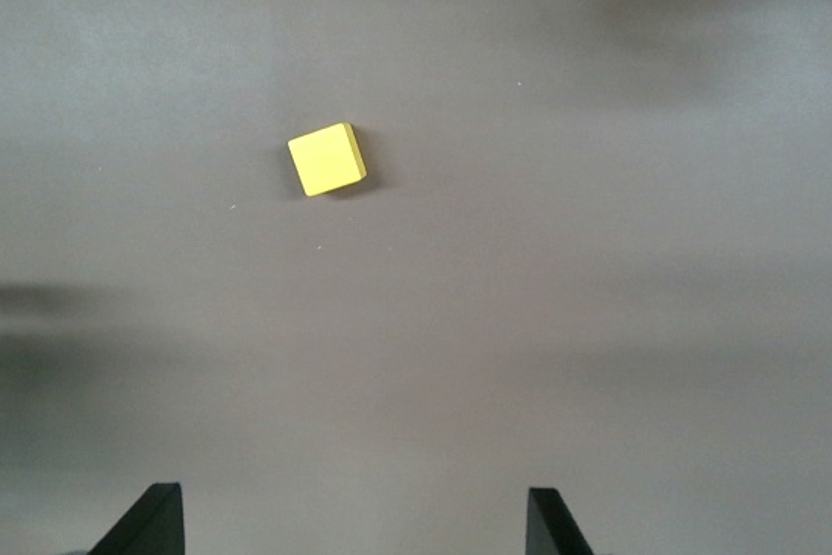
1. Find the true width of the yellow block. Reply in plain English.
To fit around the yellow block, the fingers should spread 0.054 m.
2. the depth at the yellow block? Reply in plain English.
In this image, the depth of the yellow block is roughly 0.492 m.
